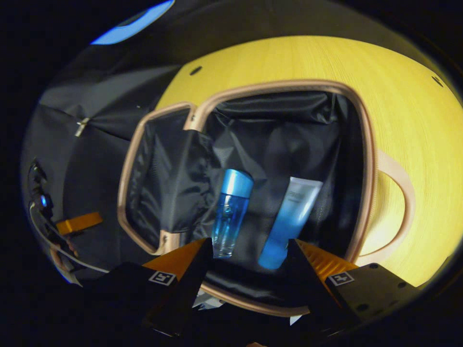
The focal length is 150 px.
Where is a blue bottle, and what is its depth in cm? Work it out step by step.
Pixel: (238, 181)
Edges: (216, 211), (243, 218)
Size in the image = √((243 - 216)² + (218 - 211)²) = 28 px
True size ≈ 3.8 cm
Depth = focal length × true size / size in the image = 150 × 3.8 / 28 = 20.4 cm
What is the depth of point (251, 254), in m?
0.201
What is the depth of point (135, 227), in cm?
26.2
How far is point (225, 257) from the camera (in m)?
0.208
